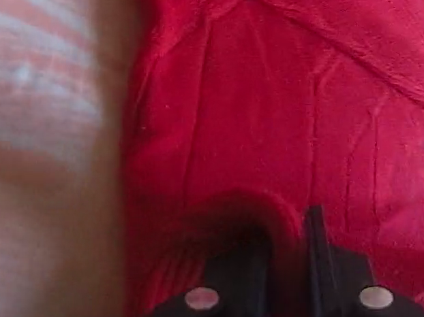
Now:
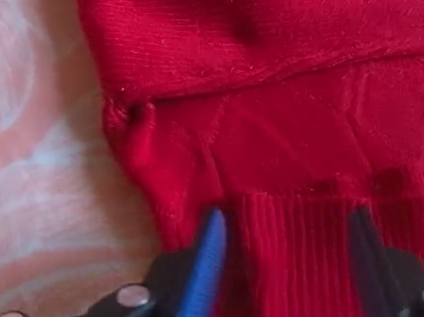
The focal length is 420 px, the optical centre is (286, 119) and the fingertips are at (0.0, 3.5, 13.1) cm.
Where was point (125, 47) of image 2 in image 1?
out of view
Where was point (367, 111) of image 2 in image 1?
[328, 86]
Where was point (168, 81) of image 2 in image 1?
out of view
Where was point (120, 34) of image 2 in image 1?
out of view
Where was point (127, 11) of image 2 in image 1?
out of view
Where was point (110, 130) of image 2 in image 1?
out of view
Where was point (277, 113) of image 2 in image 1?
[270, 36]
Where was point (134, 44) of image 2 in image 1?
out of view
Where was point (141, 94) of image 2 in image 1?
out of view
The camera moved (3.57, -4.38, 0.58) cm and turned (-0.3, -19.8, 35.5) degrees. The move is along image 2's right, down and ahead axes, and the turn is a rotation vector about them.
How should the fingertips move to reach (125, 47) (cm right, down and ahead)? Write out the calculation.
Match in image 1: out of view, so can't triangulate
Depth by eye: about 16.6 cm
Right of the camera: about -6.8 cm
Down from the camera: about -3.0 cm
Offset = (right, down, depth) - fingertips = (-6.8, -3.0, 16.6) - (0.0, 3.5, 13.1) = (-6.8, -6.5, 3.5) cm
Between the fingers? no
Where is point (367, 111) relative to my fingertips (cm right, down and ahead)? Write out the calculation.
Match in image 1: (328, 86)
Lens distortion: small
Without the rotation = (328, 86) rotated by (0.3, 19.8, -35.5) degrees = (445, 15)
Disparity in y = 15 - 111 = -96 px
Pixels from centre = 15 - 119 = -104 px
Depth = (focal length * move down - pixels from centre * move ahead) / disparity = (420 * (-4.38) - (-104) * 0.58) / (-96) = (-1839.6 - (-60.32)) / (-96) = -1779.28 / (-96) = 18.5 cm
Right of the camera = (x - centre x) * depth / focal length = (367 - 286) * 18.5 / 420 = 3.6 cm
Down from the camera = (y - centre y) * depth / focal length = (111 - 119) * 18.5 / 420 = -0.4 cm
Offset = (right, down, depth) - fingertips = (3.6, -0.4, 18.5) - (0.0, 3.5, 13.1) = (3.6, -3.9, 5.4) cm
Between the fingers? no
